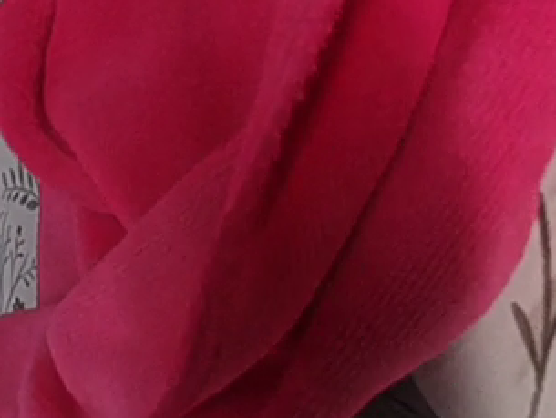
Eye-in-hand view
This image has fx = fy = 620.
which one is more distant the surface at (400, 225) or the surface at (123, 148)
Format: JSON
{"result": "surface at (123, 148)"}
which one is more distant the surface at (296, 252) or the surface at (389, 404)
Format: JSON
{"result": "surface at (389, 404)"}
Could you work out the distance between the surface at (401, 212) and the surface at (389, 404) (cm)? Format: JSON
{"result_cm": 4.5}
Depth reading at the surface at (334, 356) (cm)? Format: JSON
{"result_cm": 9.5}
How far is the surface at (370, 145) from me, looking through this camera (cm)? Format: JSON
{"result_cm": 9.0}
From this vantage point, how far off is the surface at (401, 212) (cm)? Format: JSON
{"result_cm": 8.8}
